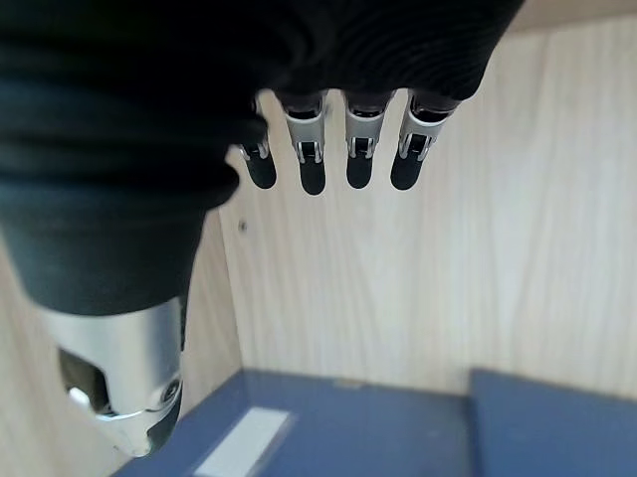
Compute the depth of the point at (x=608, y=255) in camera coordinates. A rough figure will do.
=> roughly 277 mm
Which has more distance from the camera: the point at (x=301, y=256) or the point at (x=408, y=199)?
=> the point at (x=301, y=256)
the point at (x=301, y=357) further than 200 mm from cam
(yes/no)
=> yes
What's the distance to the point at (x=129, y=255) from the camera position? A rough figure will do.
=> roughly 55 mm
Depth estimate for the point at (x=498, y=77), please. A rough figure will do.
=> roughly 272 mm
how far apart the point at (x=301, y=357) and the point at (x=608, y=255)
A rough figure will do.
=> roughly 330 mm
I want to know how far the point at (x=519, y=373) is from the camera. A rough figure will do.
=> roughly 319 mm
